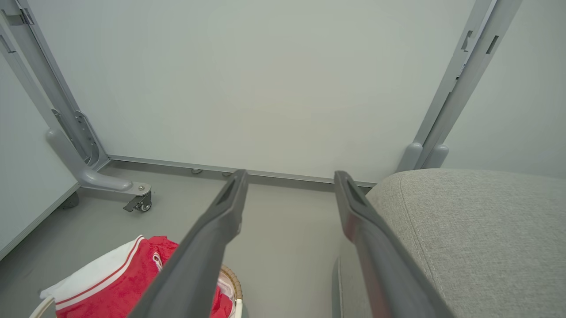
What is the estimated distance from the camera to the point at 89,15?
0.456 meters

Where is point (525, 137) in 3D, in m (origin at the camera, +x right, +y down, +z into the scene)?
(0.602, -0.054, 0.508)

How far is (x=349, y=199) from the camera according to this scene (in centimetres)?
8.7

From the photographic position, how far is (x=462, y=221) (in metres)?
0.232

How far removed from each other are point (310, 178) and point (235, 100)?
0.321 metres

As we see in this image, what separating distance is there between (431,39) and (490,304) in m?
0.457

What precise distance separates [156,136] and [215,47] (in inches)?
13.18

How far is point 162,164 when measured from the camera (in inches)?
27.94

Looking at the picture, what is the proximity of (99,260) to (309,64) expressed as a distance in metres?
0.554

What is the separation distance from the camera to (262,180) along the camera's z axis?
0.758 m

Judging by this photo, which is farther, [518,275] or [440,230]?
[440,230]

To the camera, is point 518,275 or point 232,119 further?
point 232,119

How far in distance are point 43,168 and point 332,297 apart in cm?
75.8

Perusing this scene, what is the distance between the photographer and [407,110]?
1.680 ft

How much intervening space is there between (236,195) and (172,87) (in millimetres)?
559

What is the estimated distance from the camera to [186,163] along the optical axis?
0.698 metres

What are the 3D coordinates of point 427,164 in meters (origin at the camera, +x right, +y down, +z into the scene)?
(0.393, 0.015, 0.583)

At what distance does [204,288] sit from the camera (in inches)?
2.48

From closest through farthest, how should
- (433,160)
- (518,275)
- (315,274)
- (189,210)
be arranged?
(518,275) < (315,274) < (433,160) < (189,210)

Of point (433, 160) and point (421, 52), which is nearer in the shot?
point (421, 52)

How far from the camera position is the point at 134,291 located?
1.154 ft

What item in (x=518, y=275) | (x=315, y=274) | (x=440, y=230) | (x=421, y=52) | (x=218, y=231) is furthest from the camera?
(x=315, y=274)

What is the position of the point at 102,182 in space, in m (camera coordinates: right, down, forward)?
(-0.508, 0.066, 0.597)
